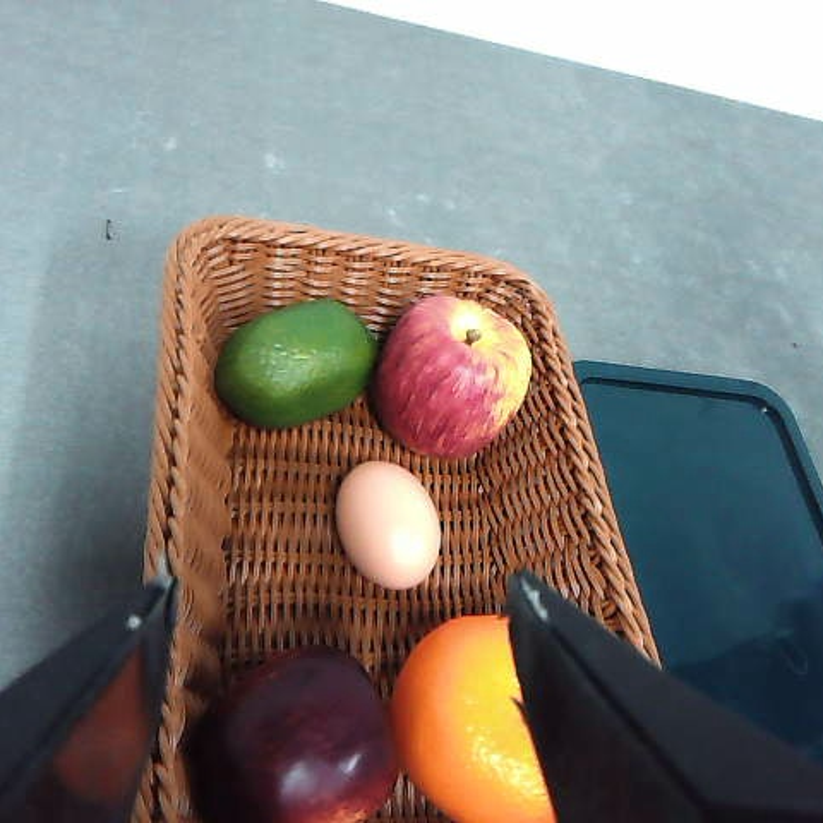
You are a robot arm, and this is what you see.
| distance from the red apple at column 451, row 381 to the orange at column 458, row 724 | 14.2 cm. |
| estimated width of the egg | 4.4 cm. |
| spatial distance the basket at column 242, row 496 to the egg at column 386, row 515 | 6.9 cm. |
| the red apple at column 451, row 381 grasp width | 6.7 cm. |
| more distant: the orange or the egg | The egg. |
